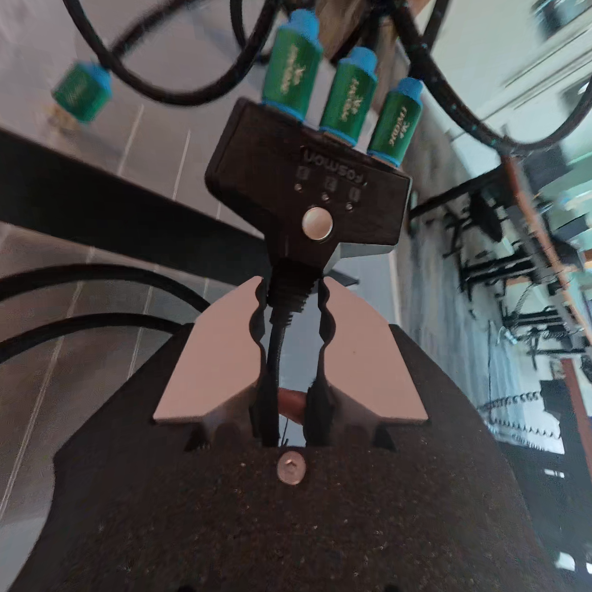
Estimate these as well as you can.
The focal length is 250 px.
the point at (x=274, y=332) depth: 13 cm
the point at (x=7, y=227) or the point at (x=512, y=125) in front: the point at (x=7, y=227)
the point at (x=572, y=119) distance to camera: 13 cm
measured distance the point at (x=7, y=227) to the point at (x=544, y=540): 185 cm
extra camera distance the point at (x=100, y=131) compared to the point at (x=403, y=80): 5 cm
